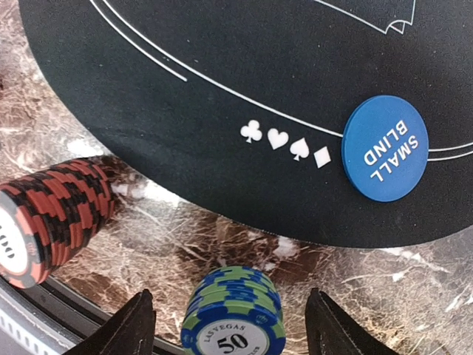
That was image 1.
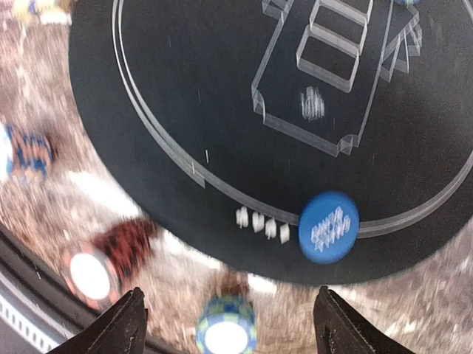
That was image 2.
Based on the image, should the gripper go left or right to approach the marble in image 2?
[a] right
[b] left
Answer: [a] right
